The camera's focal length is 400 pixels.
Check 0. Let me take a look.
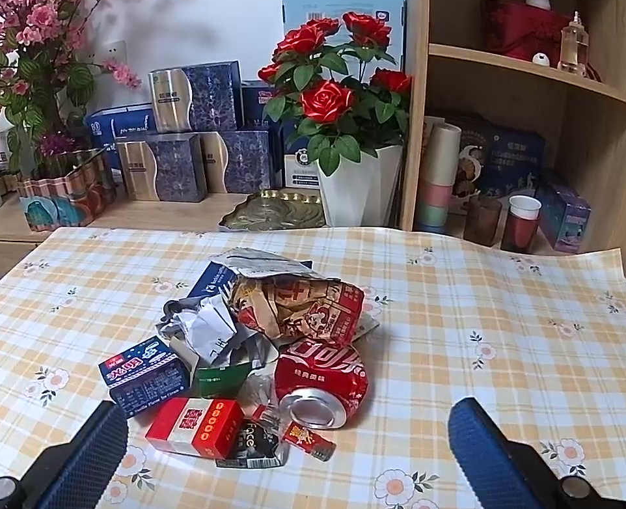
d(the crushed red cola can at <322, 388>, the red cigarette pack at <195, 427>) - 13.4 centimeters.
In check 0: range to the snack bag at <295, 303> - 39.6 centimeters.
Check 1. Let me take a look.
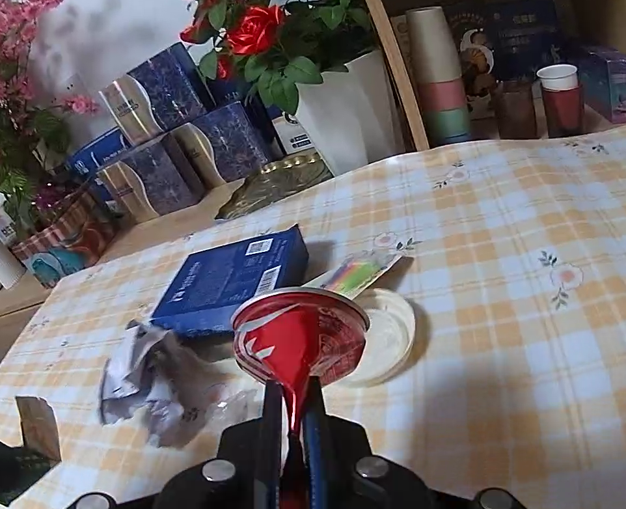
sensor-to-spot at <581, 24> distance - 56.7 centimeters.
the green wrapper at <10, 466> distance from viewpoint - 15.3 centimeters.
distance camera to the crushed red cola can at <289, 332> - 12.1 centimeters.
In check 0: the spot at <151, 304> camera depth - 56.1 centimeters.
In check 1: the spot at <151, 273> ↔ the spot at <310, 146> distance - 43.9 centimeters.
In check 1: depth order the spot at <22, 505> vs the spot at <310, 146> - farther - The spot at <310, 146>.
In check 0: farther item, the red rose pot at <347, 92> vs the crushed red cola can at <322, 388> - The red rose pot.
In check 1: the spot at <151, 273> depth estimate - 57.7 centimeters.
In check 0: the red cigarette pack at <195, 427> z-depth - 34.1 centimeters.
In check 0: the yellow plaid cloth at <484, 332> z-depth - 51.3 centimeters.
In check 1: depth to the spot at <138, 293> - 54.1 centimeters.
